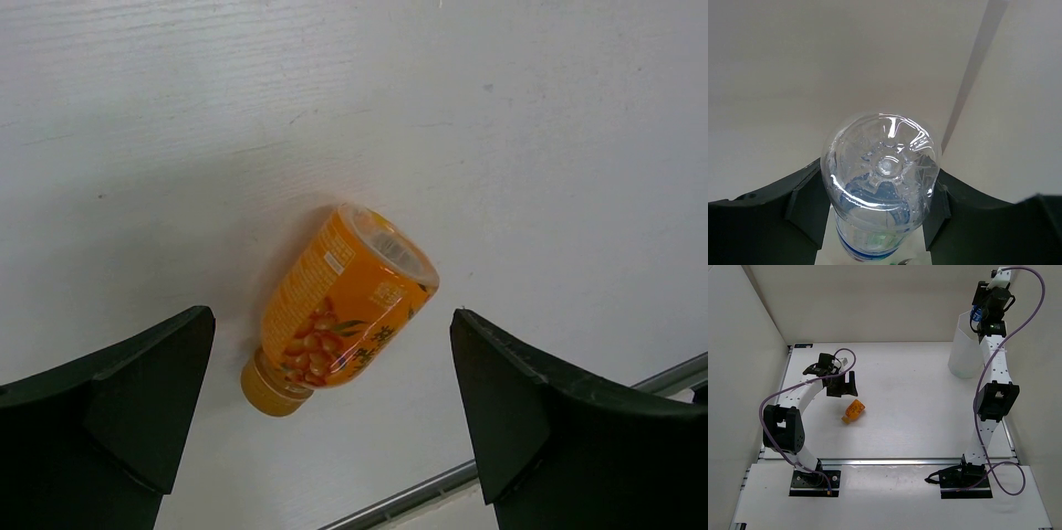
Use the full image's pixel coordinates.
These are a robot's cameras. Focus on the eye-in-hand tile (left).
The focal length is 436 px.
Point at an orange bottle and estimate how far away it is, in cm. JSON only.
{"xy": [337, 309], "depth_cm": 19.3}
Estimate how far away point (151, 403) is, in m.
0.107
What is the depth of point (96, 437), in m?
0.083
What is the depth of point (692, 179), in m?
0.334
